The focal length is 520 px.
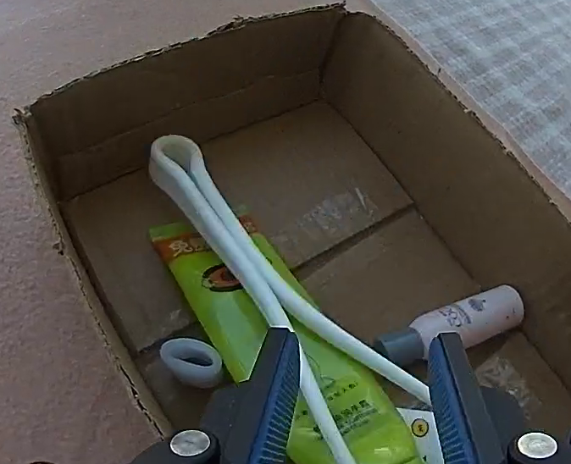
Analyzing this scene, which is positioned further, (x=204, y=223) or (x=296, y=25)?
(x=296, y=25)

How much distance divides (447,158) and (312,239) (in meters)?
0.073

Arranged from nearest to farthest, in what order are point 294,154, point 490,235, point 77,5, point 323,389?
point 323,389 → point 490,235 → point 294,154 → point 77,5

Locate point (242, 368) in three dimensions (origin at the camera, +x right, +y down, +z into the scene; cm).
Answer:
(-1.5, 4.7, 17.5)

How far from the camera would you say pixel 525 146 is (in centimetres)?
31.3

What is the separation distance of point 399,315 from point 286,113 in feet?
0.394

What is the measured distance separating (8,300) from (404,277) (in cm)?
17.9

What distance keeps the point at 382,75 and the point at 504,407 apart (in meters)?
0.191

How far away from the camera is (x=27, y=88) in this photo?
0.256 metres

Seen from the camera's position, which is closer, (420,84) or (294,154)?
(420,84)

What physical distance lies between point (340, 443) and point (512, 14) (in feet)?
1.317

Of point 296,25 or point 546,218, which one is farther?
point 296,25

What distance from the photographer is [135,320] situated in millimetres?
202

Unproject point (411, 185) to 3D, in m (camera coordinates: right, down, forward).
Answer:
(0.063, -0.023, 0.256)

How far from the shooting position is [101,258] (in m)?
0.213

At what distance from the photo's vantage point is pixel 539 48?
1.244 ft

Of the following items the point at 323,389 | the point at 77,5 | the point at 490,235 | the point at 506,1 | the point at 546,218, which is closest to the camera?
the point at 323,389

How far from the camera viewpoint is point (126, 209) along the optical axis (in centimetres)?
22.7

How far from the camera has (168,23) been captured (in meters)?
0.300

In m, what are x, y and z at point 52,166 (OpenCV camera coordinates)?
(-0.099, -0.026, 0.204)

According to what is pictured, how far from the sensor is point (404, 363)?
20.4 centimetres

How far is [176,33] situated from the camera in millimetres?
296

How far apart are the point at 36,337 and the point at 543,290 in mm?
221
